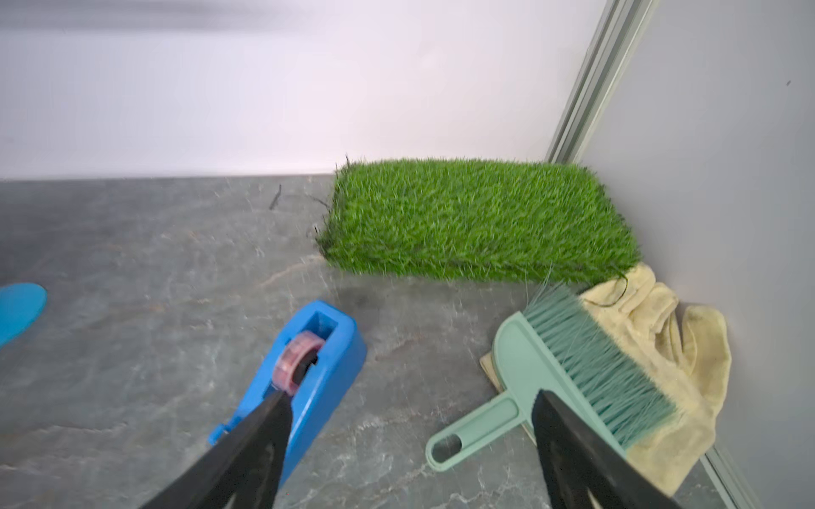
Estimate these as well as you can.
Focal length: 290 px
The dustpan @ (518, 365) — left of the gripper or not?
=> No.
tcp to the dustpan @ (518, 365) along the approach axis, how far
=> 118 mm.
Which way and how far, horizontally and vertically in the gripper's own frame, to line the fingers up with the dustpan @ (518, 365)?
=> Right 93 mm, down 108 mm.
